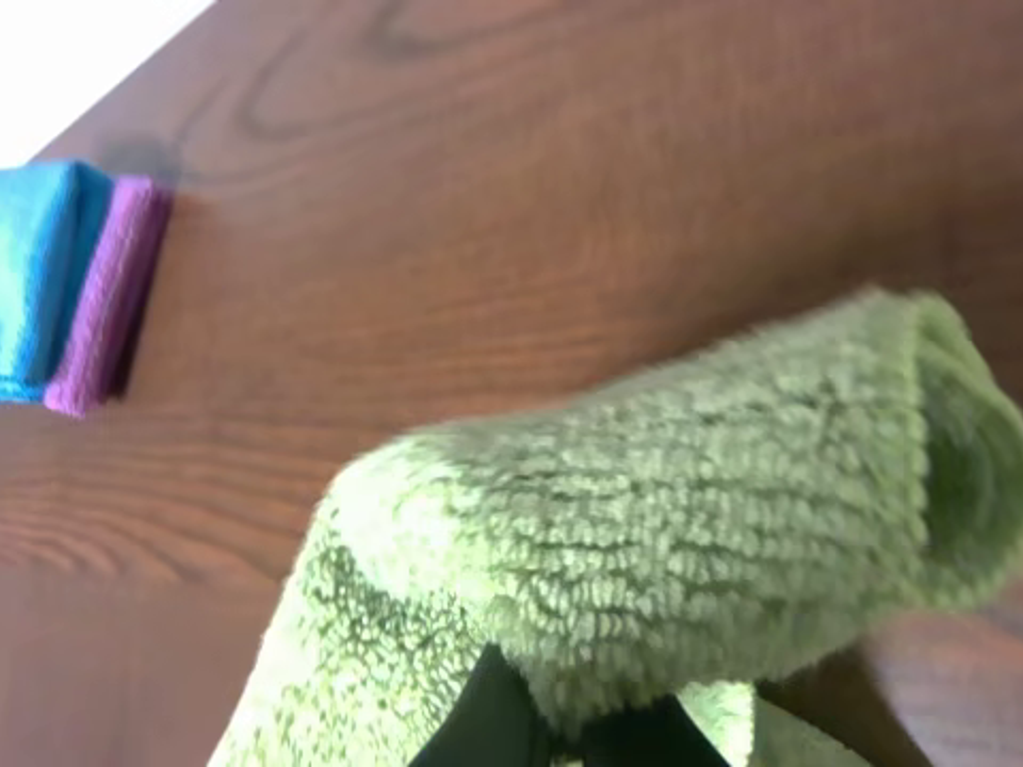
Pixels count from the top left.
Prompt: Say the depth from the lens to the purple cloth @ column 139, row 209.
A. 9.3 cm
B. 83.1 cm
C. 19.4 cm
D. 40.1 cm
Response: D

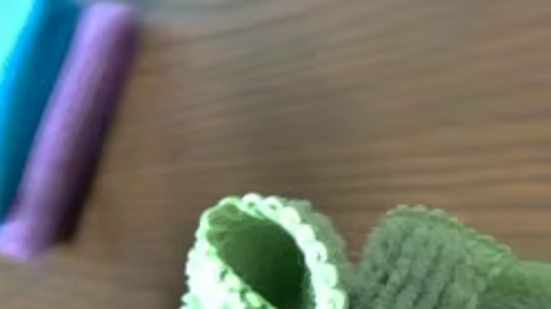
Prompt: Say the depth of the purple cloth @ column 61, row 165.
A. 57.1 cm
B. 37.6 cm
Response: B

